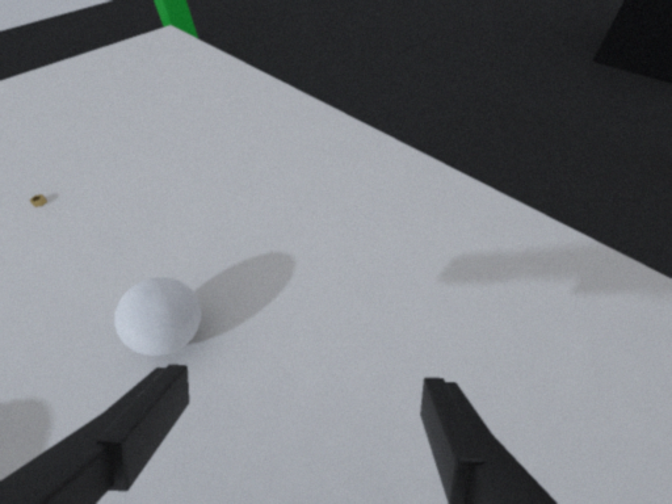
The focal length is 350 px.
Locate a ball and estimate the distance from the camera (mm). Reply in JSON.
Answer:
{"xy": [158, 316], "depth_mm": 174}

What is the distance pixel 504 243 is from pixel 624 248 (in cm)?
149.6

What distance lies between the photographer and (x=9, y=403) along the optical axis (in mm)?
188

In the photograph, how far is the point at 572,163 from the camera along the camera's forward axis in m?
1.676

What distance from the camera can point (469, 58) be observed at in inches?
94.90

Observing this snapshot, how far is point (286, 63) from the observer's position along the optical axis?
97.38 inches

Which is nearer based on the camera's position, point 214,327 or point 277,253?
point 214,327

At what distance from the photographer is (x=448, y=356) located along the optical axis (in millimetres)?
194

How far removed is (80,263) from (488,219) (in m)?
0.297

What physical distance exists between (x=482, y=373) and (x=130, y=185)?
0.304 metres

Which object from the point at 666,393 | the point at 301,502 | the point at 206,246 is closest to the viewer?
the point at 301,502

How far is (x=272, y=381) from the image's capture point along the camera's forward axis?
18.9 centimetres

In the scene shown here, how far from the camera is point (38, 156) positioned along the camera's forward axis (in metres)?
0.329

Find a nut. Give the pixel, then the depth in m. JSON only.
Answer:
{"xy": [38, 200], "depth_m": 0.282}

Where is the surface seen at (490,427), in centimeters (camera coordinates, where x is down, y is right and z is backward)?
(8.7, 7.6, -17.1)

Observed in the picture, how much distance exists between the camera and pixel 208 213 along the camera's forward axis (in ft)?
0.894

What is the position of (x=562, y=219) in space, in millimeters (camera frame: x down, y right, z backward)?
(-135, 951, -1455)

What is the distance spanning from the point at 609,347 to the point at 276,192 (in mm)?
244

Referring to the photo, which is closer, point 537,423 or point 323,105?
point 537,423
